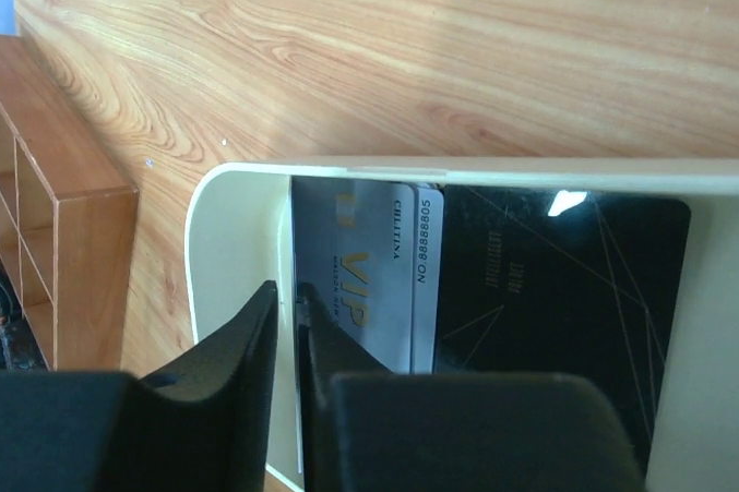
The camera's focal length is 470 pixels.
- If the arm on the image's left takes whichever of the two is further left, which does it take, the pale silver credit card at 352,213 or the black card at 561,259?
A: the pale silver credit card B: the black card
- A: the pale silver credit card
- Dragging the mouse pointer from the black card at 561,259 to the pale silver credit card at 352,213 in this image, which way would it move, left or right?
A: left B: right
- A: left
